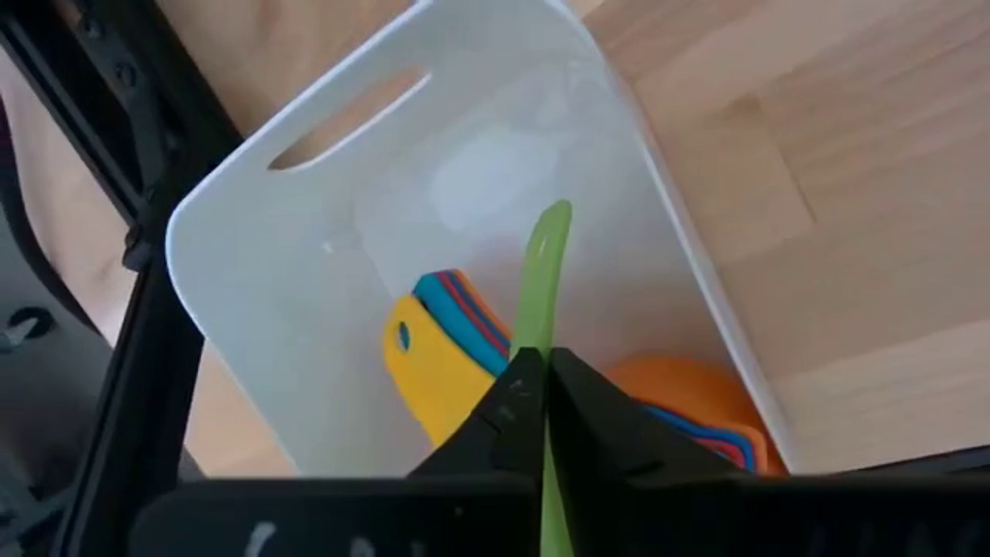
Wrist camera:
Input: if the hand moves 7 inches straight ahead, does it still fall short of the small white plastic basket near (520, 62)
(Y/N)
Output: N
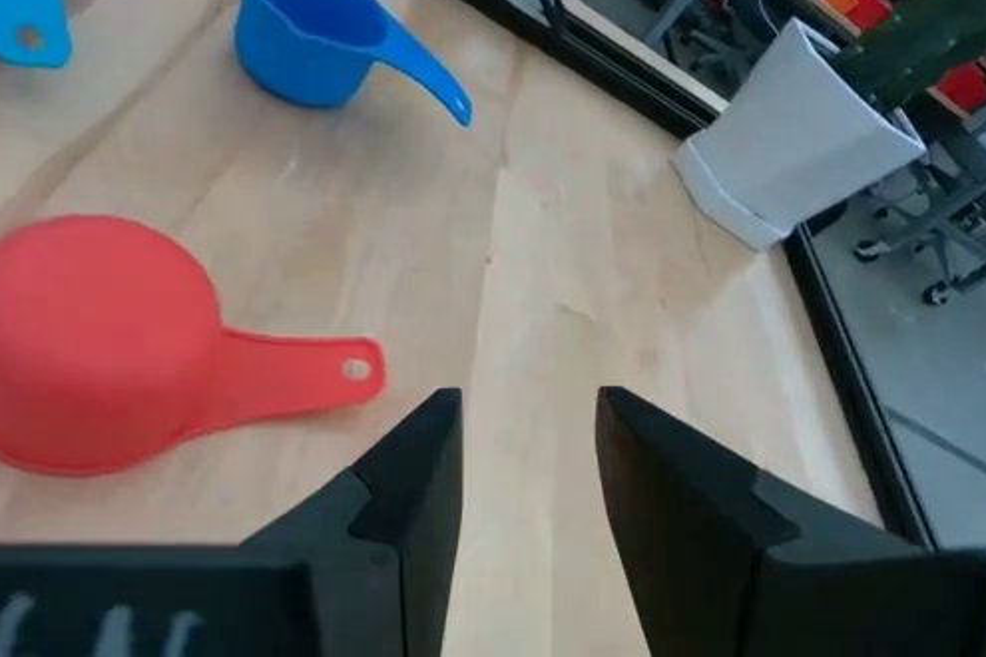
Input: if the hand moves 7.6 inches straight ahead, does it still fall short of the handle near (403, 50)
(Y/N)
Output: Y
